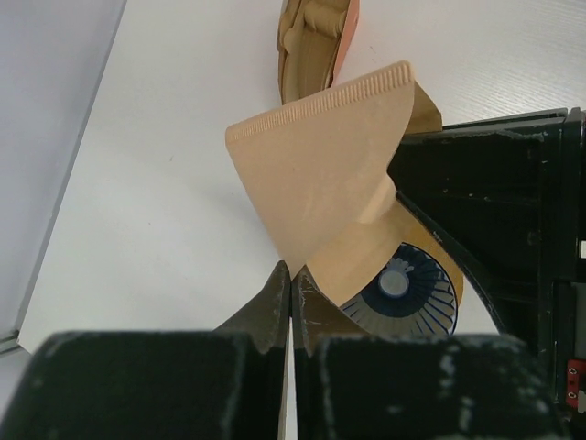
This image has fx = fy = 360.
Please give distance of the spot at pixel (481, 115) from the spot at pixel (202, 120).
A. 17.2 centimetres B. 36.0 centimetres
Answer:
B. 36.0 centimetres
Distance, the spot at pixel (215, 194) to the spot at pixel (181, 14)?
A. 12.6 centimetres B. 2.8 centimetres C. 26.6 centimetres D. 6.0 centimetres
Answer:
C. 26.6 centimetres
Tell me how far into the scene the spot at pixel (215, 194) sits, measured from the camera.
A. 12.3 centimetres B. 25.1 centimetres C. 51.2 centimetres D. 6.0 centimetres
Answer:
C. 51.2 centimetres
